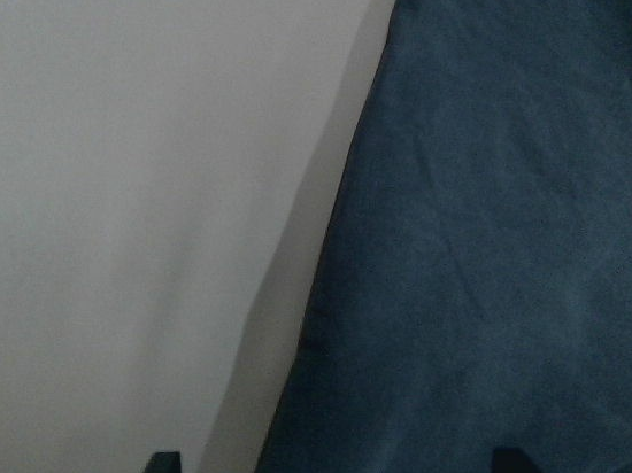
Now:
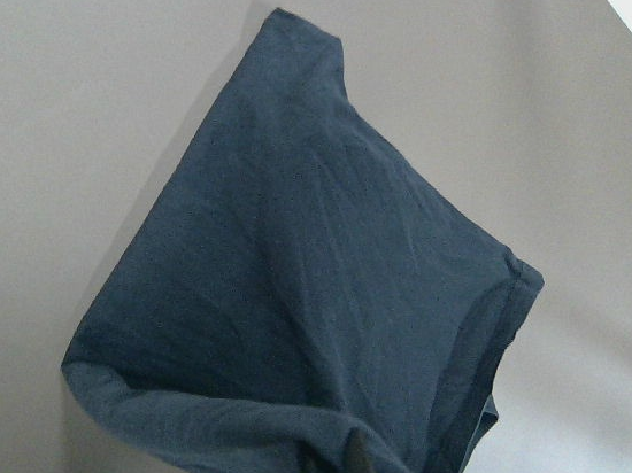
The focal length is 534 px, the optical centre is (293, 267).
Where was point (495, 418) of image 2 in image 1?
out of view
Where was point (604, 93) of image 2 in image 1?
out of view
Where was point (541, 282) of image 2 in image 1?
out of view
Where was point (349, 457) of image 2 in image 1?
on the gripper
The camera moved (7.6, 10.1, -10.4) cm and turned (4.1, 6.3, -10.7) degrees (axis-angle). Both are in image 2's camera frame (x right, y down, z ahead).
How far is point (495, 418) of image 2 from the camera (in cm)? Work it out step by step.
Same point in image 1: out of view, so can't triangulate
Estimated depth ≈ 48.5 cm
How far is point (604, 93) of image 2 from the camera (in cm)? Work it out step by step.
Same point in image 1: out of view, so can't triangulate
Estimated depth ≈ 62.7 cm
